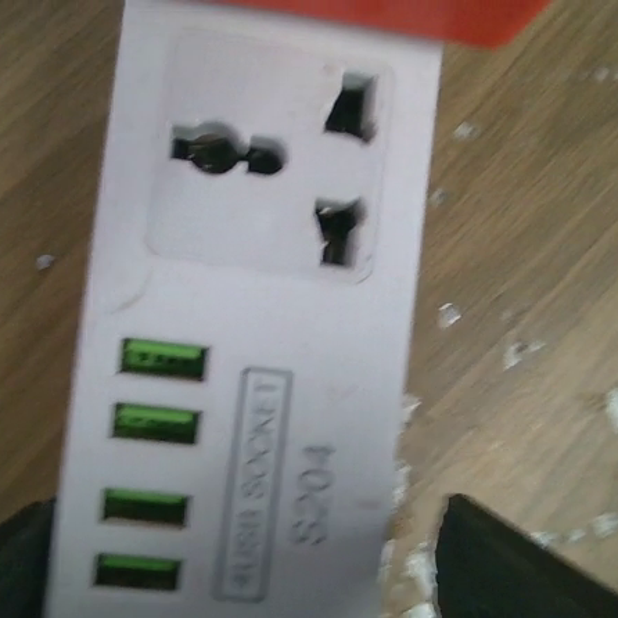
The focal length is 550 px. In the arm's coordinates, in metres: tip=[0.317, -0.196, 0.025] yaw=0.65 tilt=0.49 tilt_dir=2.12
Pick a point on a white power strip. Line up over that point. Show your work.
White power strip: pixel (225, 505)
Going straight down, the gripper lands at: (250, 533)
Gap right in the picture: about -0.005 m
Gap up in the picture: about 0.009 m
Picture right, in the arm's axes = (cos(yaw), sin(yaw)) = (cos(0.65), sin(0.65)) = (0.796, 0.605)
Picture up, in the arm's axes = (-sin(yaw), cos(yaw)) = (-0.605, 0.796)
Move = gap right * picture right + gap up * picture up = -0.005 * (0.796, 0.605) + 0.009 * (-0.605, 0.796) = (-0.009, 0.004) m
New position = tip + move = (0.317, -0.196) + (-0.009, 0.004) = (0.308, -0.192) m
Length of the move = sqrt((-0.009)^2 + 0.004^2) = 0.010 m
Lined up to begin with (within 0.02 m)? 0.010 < 0.02, so yes
